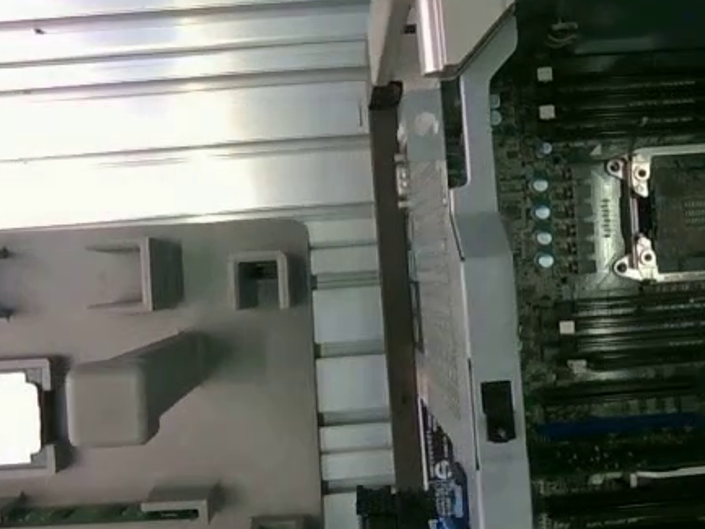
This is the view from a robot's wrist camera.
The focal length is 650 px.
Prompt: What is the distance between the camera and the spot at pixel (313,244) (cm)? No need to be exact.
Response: about 37 cm

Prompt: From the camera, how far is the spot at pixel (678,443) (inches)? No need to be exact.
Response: about 12 in

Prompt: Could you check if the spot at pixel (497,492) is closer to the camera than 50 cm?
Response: yep

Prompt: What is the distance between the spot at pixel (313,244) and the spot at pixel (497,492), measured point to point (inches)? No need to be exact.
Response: about 8 in

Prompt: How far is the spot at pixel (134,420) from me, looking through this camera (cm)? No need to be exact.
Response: about 23 cm

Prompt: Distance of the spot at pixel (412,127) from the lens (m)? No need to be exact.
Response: about 0.22 m

